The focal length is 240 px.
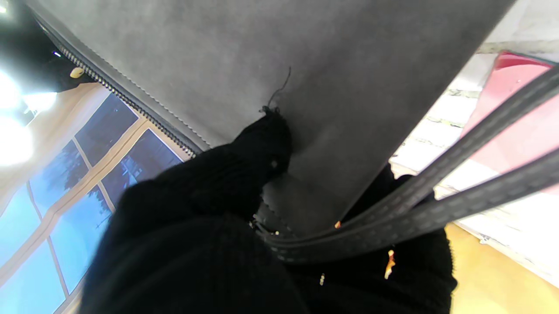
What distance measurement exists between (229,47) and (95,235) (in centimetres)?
70.9

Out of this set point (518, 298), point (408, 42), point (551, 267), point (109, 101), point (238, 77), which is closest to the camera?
point (408, 42)

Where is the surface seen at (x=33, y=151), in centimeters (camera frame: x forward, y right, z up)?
(84.6, -88.1, 2.8)

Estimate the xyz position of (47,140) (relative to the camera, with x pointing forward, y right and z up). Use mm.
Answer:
(850, -834, 67)

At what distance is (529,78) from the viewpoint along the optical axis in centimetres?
14.7

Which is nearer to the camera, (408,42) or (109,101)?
(408,42)

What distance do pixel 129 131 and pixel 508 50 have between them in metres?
0.86

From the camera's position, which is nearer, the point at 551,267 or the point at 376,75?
the point at 376,75

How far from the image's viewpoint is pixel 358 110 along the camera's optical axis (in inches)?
4.45

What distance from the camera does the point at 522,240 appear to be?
1.055 feet

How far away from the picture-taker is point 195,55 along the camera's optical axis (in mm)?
139

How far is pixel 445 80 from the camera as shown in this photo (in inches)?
4.02

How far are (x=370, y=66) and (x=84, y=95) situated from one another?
113.1cm

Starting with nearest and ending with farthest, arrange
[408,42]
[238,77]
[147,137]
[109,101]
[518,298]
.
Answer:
1. [408,42]
2. [238,77]
3. [518,298]
4. [147,137]
5. [109,101]

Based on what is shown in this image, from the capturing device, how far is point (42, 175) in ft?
2.57

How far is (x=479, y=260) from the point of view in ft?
1.34

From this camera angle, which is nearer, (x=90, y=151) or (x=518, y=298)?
(x=518, y=298)

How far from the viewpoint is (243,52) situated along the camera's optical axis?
0.13m

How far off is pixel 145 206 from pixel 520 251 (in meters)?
0.51

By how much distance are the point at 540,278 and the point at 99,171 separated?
103.6cm

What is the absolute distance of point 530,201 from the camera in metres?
0.24

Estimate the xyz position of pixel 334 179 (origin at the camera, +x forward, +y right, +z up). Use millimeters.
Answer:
(116, 27, -10)

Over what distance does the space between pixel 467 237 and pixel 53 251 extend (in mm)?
981
